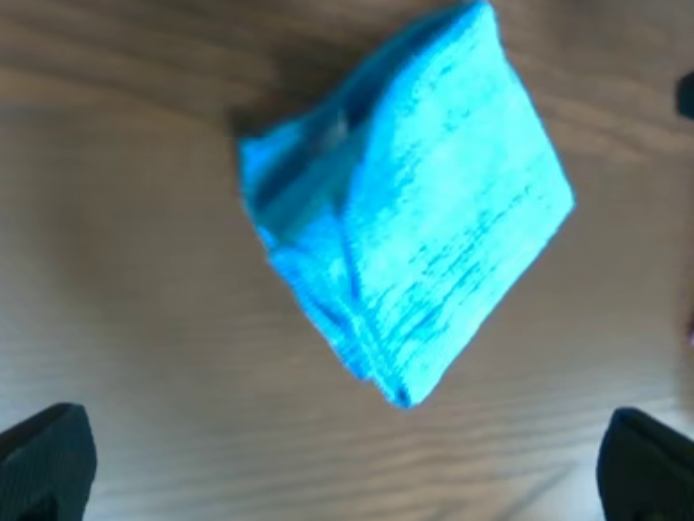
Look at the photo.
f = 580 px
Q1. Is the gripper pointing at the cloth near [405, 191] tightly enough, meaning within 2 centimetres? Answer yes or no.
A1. No.

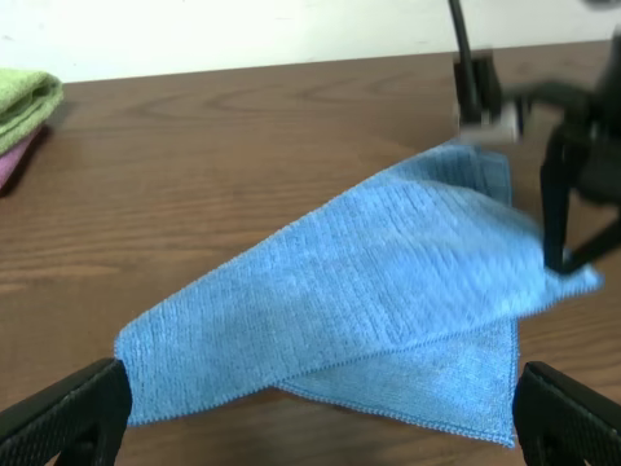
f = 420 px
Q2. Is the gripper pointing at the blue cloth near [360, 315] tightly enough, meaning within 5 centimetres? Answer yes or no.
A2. No.

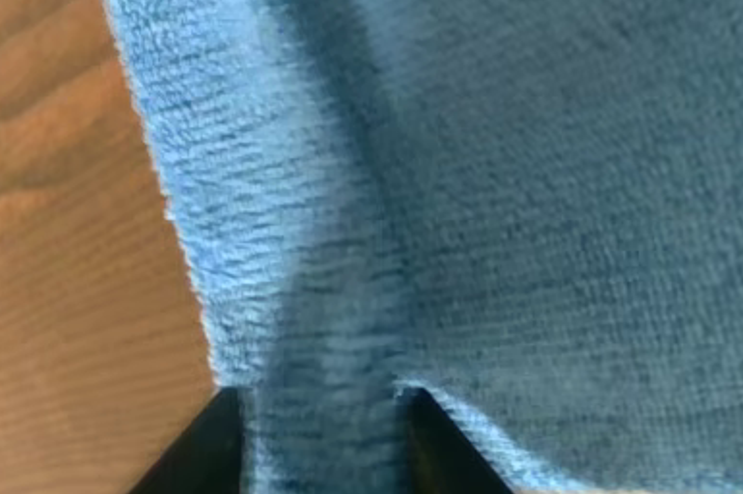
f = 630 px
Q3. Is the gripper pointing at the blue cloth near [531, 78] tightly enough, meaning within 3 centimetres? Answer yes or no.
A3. No.

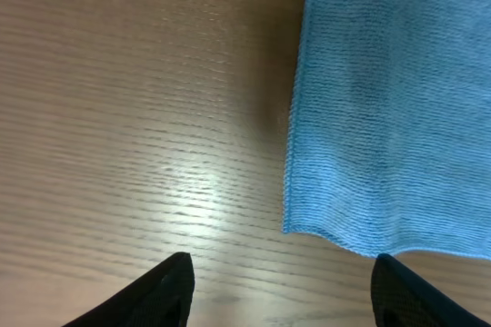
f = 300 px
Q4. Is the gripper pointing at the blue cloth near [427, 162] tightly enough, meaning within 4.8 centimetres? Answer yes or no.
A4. No.

